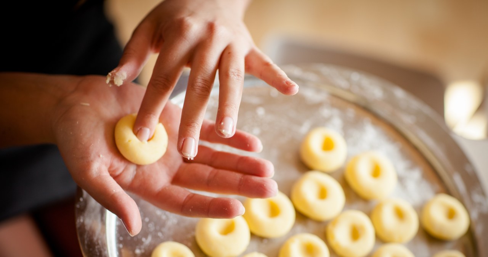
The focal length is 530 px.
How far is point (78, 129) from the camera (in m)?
0.336
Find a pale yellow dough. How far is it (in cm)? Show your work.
Pixel: (318, 196)
Endpoints: (294, 183), (343, 208)
Size in the image = √((343 − 294)² + (208 − 183)²) = 55 px
Physical size ≈ 4.2 cm
Distance = focal length × physical size ÷ size in the image = 530 × 4.2 ÷ 55 = 40.5 cm
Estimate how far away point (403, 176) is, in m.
0.437
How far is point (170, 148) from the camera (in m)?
0.370
